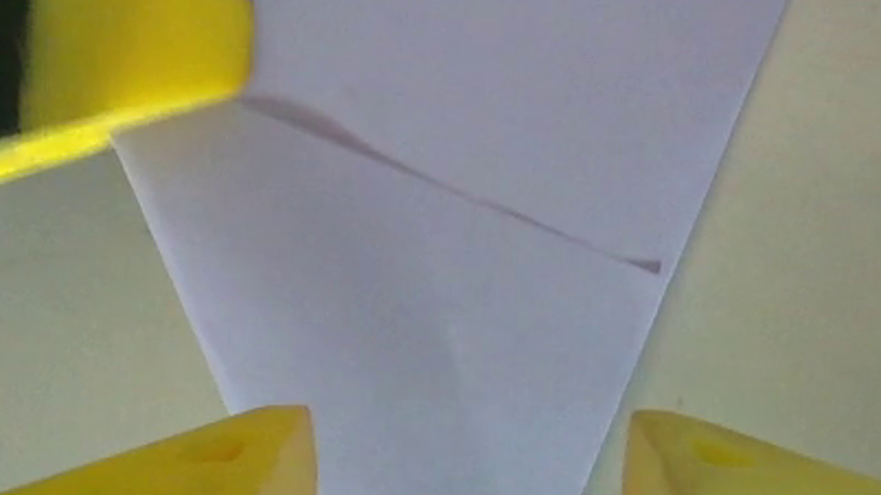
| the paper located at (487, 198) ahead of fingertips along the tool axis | 62 millimeters. |
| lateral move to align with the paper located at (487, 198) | 3 millimeters to the right. |
